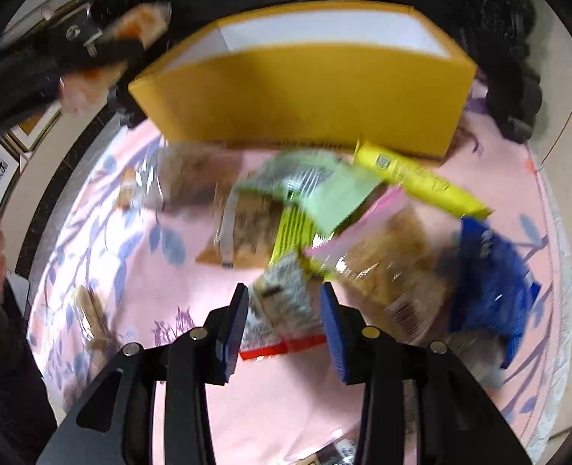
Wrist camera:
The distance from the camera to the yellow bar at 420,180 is 0.162 meters.
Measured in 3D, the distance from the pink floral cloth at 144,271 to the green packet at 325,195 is 0.195 meters.
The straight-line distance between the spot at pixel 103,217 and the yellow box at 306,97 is 0.316 meters.
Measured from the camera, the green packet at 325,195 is 0.149 meters away.
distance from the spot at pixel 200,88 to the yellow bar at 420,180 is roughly 0.207 meters
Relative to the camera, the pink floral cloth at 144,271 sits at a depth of 0.209 meters.
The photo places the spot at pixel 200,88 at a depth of 0.171 meters.
